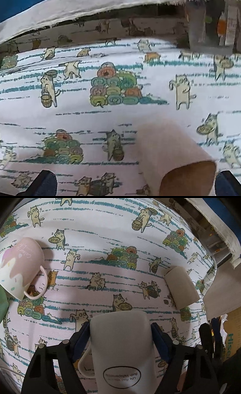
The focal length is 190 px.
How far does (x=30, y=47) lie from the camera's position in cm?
41.2

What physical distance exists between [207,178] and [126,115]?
147mm

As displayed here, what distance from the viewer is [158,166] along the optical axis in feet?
0.59

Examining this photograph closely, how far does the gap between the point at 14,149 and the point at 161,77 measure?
0.959 ft

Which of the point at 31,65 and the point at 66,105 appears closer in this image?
the point at 66,105

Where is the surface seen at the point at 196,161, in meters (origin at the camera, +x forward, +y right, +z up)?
(0.167, 0.073, -0.061)

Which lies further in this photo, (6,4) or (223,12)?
(6,4)

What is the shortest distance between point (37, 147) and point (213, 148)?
0.993ft

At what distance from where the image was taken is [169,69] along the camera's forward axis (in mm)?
267

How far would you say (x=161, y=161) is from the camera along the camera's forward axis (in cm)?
18.2

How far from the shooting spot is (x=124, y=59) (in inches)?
10.69

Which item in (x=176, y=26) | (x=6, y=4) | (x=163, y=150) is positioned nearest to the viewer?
(x=163, y=150)

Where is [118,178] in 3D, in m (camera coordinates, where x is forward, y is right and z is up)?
(0.249, -0.004, -0.111)

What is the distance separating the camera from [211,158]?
172 millimetres

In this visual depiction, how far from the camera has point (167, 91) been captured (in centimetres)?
27.3

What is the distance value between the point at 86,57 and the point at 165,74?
0.13 meters

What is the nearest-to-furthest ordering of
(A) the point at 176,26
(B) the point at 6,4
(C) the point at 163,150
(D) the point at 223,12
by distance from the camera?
1. (C) the point at 163,150
2. (D) the point at 223,12
3. (B) the point at 6,4
4. (A) the point at 176,26

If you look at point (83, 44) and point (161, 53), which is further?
point (83, 44)

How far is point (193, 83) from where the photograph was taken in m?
0.27

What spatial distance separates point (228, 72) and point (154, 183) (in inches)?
8.10

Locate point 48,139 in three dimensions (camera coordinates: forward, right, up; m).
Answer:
(0.303, -0.122, -0.067)

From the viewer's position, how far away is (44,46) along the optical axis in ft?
1.34

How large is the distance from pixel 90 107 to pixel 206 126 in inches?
7.22
